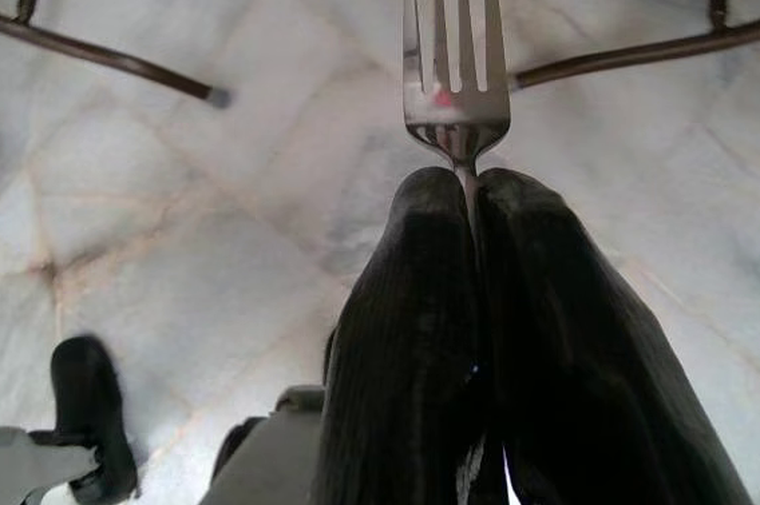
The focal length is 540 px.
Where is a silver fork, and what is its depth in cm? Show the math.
Position in the image: (462, 123)
Endpoints: (403, 96), (506, 86)
Apparent size = √((506 - 403)² + (96 - 86)²) = 103 px
True size ≈ 2.2 cm
Distance from the camera = focal length · true size / apparent size = 540 · 2.2 / 103 = 11.5 cm
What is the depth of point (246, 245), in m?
0.673
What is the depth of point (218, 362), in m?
0.647
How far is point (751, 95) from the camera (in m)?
0.677
